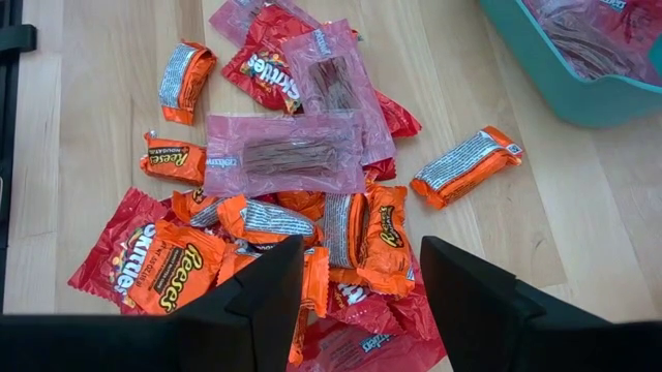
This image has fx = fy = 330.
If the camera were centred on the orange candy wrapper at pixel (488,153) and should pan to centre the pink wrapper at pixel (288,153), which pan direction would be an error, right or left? right
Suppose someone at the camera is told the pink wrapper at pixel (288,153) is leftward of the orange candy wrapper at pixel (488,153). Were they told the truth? yes
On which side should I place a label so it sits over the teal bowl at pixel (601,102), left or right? right
